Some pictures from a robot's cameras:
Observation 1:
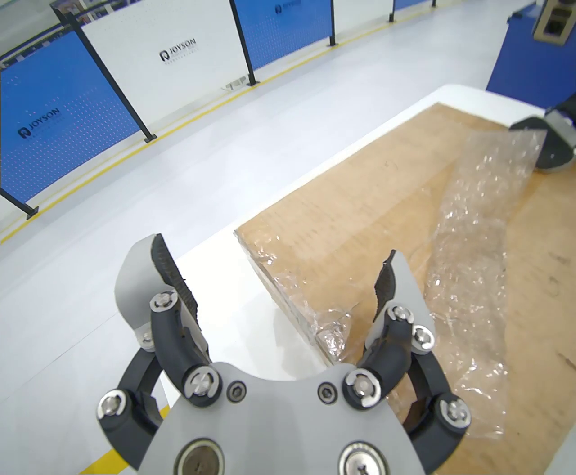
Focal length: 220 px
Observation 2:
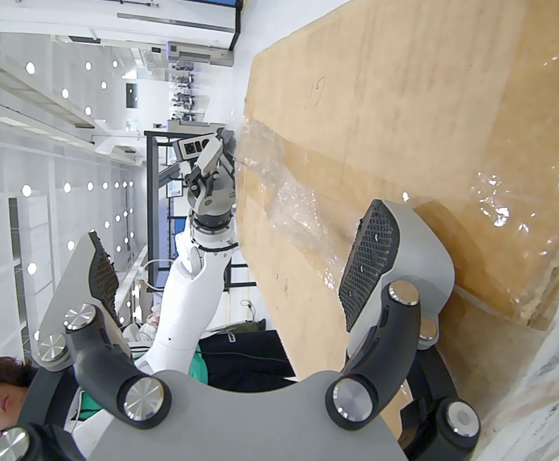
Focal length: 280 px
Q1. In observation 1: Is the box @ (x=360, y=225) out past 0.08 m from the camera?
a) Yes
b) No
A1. a

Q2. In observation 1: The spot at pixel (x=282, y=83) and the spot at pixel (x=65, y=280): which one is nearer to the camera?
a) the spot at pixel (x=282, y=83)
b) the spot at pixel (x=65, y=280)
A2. b

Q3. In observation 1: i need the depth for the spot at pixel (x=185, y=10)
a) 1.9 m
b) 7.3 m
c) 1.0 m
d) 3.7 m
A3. a

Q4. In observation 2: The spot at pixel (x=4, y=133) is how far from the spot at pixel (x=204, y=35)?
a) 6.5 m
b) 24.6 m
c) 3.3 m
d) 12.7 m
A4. c

